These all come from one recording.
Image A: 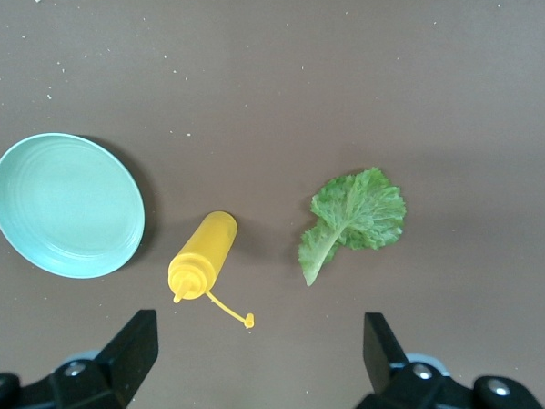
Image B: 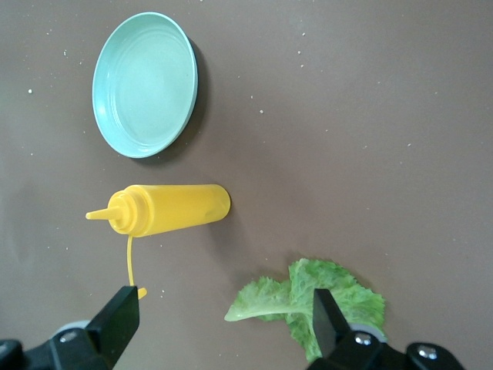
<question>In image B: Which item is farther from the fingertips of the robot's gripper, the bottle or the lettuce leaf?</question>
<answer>lettuce leaf</answer>
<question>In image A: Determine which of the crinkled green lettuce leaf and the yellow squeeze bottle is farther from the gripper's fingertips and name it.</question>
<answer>crinkled green lettuce leaf</answer>
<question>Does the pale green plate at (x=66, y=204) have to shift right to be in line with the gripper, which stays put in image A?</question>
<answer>yep</answer>
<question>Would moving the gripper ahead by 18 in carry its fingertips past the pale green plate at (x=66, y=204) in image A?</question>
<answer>yep</answer>
